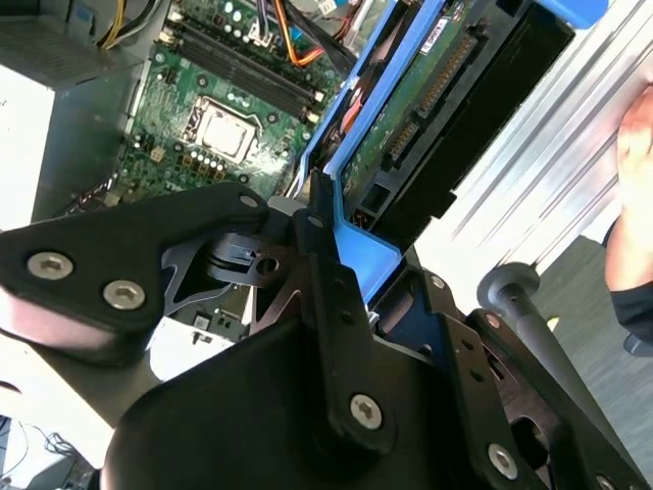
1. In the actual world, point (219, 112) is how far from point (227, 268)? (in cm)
About 33.6 cm, straight-line.
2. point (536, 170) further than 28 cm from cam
Yes.
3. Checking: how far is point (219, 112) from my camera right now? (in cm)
Roughly 40.1 cm from the viewpoint.
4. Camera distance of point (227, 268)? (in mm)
It's roughly 104 mm from the lens.
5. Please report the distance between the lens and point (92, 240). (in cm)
Roughly 7.3 cm.
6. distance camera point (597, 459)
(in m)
It's roughly 0.082 m from the lens.
